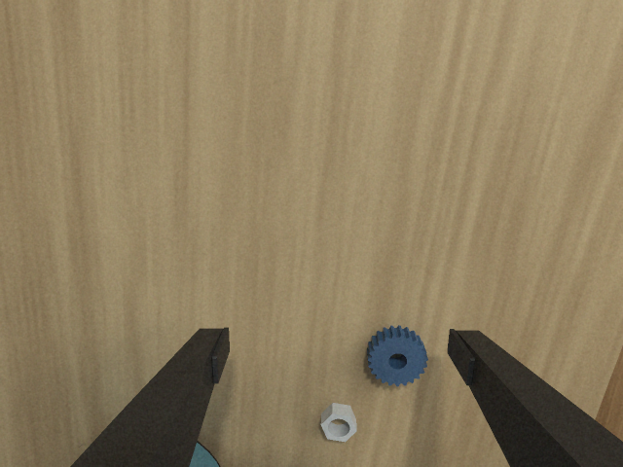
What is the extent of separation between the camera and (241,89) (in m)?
0.137

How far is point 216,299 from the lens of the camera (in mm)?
161

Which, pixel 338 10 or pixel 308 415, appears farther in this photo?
pixel 308 415

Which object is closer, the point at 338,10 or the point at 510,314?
the point at 338,10

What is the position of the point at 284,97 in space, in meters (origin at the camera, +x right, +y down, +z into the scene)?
(-0.009, -0.045, 0.137)

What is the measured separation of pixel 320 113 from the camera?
138 mm

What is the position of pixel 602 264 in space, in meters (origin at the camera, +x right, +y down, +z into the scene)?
(0.104, 0.011, 0.147)

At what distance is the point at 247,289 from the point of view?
0.520 feet

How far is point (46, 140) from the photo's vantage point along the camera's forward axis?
0.480 ft

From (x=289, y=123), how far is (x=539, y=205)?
0.091 m

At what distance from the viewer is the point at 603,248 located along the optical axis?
145 millimetres

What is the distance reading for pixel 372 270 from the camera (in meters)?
0.153

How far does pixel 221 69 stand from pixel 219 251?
6.4cm

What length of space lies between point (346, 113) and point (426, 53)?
1.23 inches

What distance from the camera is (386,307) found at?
157 millimetres

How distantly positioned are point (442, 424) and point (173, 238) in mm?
133

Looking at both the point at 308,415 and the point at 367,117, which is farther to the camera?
the point at 308,415
